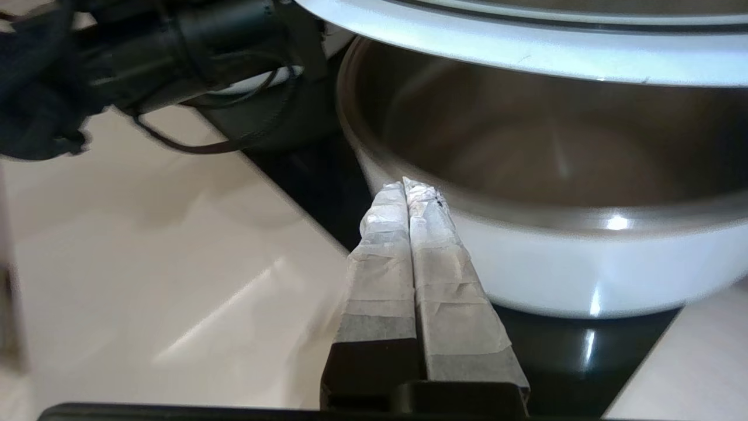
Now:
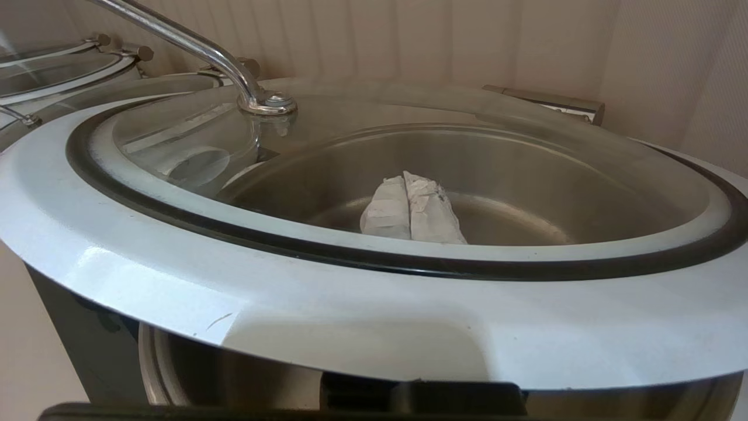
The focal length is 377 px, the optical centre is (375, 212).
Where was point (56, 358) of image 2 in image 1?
[244, 175]
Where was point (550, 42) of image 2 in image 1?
out of view
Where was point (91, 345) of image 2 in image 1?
[266, 166]
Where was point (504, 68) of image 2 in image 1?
out of view
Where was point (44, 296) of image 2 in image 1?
[214, 136]
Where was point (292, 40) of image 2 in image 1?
out of view
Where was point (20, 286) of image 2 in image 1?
[193, 131]
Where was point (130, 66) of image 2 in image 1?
out of view
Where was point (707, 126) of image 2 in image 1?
out of view
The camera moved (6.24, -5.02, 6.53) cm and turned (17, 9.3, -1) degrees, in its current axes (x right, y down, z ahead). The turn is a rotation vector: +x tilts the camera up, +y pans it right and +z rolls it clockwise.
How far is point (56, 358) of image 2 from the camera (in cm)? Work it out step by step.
Same point in image 1: (244, 175)
Lens distortion: small
Without the rotation = (244, 175) rotated by (-17, -9.3, 1) degrees = (167, 287)
Disparity in x = 167 - 56 = 111 px
Pixels from centre = 167 - 375 = -208 px
Depth = (focal length * move right - pixels from centre * move ahead) / disparity = (377 * 6.24 - (-208) * 6.53) / 111 = (2352.48 - (-1358.24)) / 111 = 3710.72 / 111 = 33.4 cm
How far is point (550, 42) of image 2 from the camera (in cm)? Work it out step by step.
Same point in image 1: out of view, so can't triangulate
Depth: about 33.0 cm
